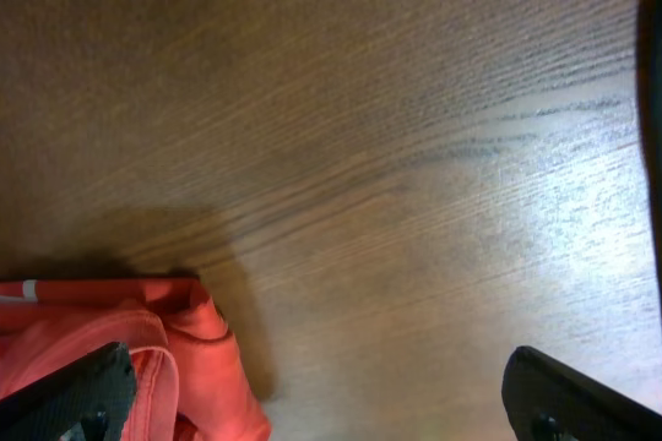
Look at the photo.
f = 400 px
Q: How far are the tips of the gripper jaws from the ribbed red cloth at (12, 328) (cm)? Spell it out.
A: Twenty-two centimetres.
